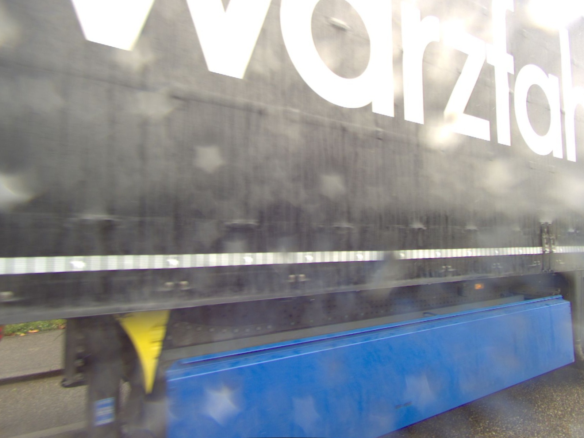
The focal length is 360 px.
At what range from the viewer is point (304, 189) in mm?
1785

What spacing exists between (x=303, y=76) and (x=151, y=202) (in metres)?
0.94

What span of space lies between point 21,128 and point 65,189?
216 millimetres

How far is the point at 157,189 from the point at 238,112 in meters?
0.48

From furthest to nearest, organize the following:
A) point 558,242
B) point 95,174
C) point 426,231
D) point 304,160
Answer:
point 558,242 → point 426,231 → point 304,160 → point 95,174

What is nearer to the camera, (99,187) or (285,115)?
(99,187)

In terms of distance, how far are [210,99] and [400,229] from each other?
1.23 metres

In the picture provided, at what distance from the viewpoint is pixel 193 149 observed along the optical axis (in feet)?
4.82

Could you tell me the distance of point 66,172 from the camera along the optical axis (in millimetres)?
1238

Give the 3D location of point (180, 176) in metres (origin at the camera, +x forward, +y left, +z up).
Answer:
(1.44, 0.45, 0.16)

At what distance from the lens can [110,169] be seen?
1315 millimetres

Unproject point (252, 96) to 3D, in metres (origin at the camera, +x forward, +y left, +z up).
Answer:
(1.62, 0.18, 0.53)

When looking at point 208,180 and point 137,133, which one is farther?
point 208,180

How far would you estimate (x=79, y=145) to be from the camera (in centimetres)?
126

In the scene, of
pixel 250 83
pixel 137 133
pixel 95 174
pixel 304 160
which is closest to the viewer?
pixel 95 174

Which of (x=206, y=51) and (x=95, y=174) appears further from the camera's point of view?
(x=206, y=51)

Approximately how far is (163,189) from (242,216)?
0.35 m

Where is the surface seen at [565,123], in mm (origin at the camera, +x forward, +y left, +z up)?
(3298, -2486, 833)

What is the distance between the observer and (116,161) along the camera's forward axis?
4.27 ft

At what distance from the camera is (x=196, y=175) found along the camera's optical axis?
1.49 m

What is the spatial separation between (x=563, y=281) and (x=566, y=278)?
0.22 meters

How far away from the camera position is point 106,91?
1.30 metres

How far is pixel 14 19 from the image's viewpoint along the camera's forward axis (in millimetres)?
1168
